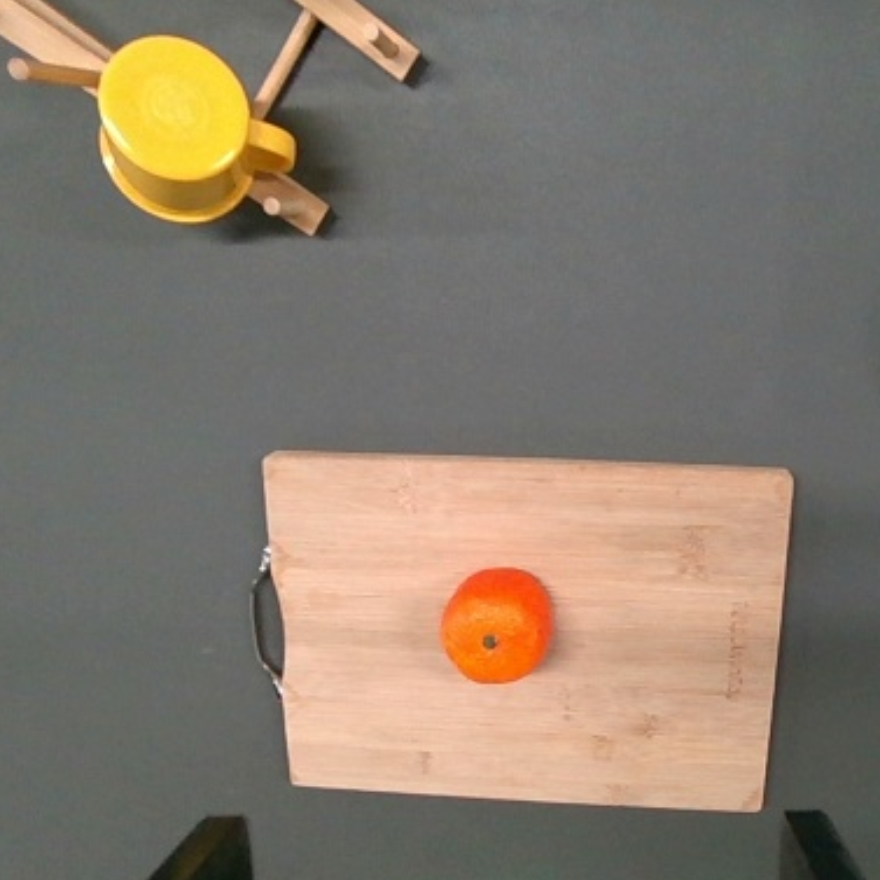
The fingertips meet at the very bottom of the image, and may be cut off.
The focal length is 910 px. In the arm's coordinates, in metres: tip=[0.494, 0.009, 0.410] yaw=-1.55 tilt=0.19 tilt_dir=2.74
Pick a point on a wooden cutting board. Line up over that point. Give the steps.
Wooden cutting board: pixel (659, 561)
Going straight down, the gripper lands at: (612, 455)
Offset right in the picture ≈ 0.030 m
Offset up in the picture ≈ -0.066 m
Picture right, in the arm's axes = (cos(yaw), sin(yaw)) = (cos(-1.55), sin(-1.55)) = (0.021, -1.000)
Picture up, in the arm's axes = (-sin(yaw), cos(yaw)) = (1.000, 0.021)
Move = offset right × picture right + offset up × picture up = 0.030 × (0.021, -1.000) + (-0.066) × (1.000, 0.021) = (-0.065, -0.031) m
Target = tip + move = (0.494, 0.009) + (-0.065, -0.031) = (0.429, -0.022) m
Distance to move = √((-0.065)² + (-0.031)²) = 0.072 m
Already lined up (within 0.02 m)? 0.072 ≥ 0.02, so no
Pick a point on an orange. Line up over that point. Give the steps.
Orange: pixel (500, 612)
Going straight down, the gripper lands at: (612, 455)
Offset right in the picture ≈ -0.063 m
Offset up in the picture ≈ -0.082 m
Picture right, in the arm's axes = (cos(yaw), sin(yaw)) = (cos(-1.55), sin(-1.55)) = (0.021, -1.000)
Picture up, in the arm's axes = (-sin(yaw), cos(yaw)) = (1.000, 0.021)
Move = offset right × picture right + offset up × picture up = -0.063 × (0.021, -1.000) + (-0.082) × (1.000, 0.021) = (-0.083, 0.061) m
Target = tip + move = (0.494, 0.009) + (-0.083, 0.061) = (0.411, 0.070) m
Distance to move = √((-0.083)² + 0.061²) = 0.103 m
Already lined up (within 0.02 m)? 0.103 ≥ 0.02, so no
